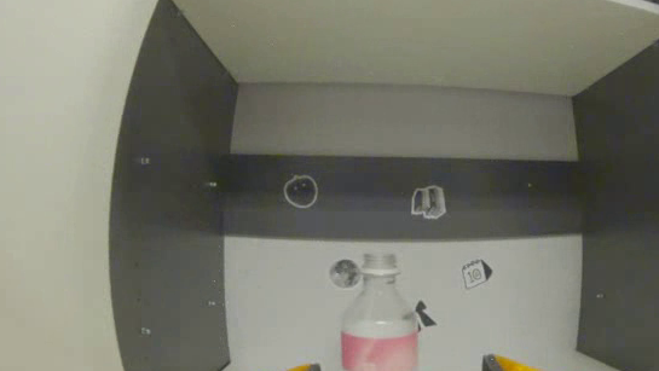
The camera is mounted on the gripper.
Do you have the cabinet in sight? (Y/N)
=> Y
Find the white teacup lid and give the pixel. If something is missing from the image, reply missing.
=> missing
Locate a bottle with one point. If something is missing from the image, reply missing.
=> <380, 367>
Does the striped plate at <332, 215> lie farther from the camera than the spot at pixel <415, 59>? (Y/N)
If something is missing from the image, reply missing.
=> missing
